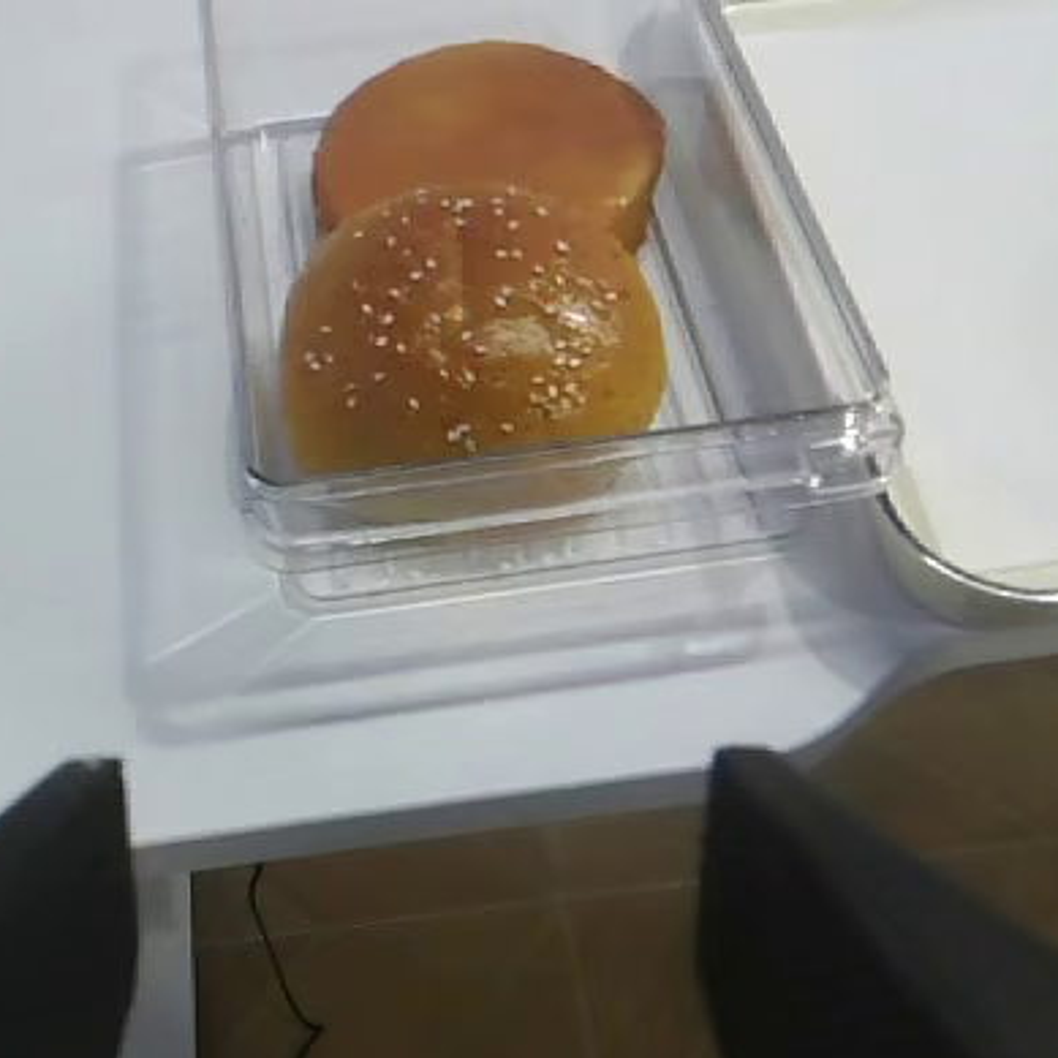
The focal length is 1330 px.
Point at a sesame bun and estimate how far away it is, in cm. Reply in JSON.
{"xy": [490, 110], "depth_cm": 36.8}
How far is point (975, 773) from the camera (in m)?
1.148
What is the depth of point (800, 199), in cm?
31.8
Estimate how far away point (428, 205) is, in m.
0.319
